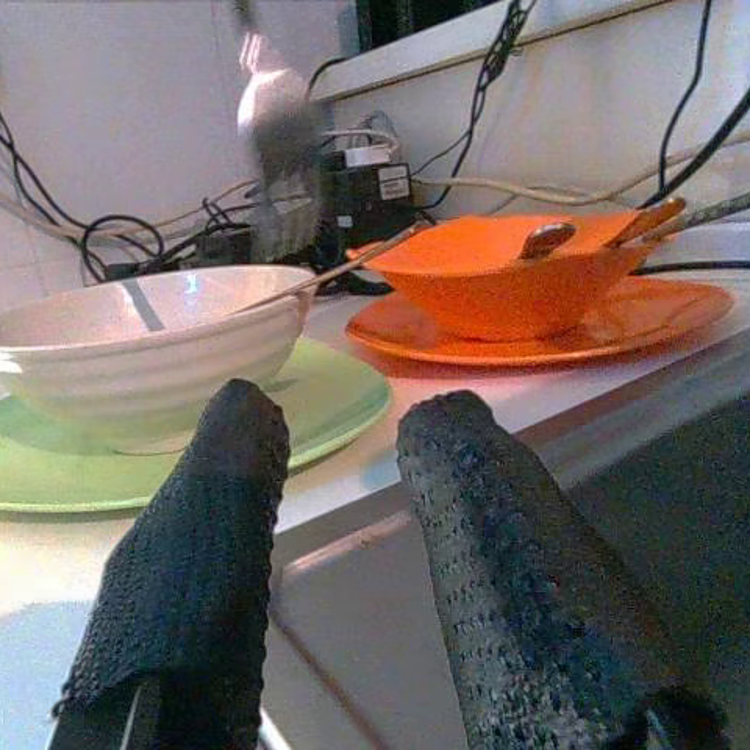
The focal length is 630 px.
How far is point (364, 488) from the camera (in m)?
0.236
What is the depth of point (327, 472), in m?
0.247
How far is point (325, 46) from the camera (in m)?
0.846
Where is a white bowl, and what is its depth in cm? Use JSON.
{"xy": [124, 360], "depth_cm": 23.3}
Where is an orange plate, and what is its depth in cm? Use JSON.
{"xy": [647, 311], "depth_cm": 36.3}
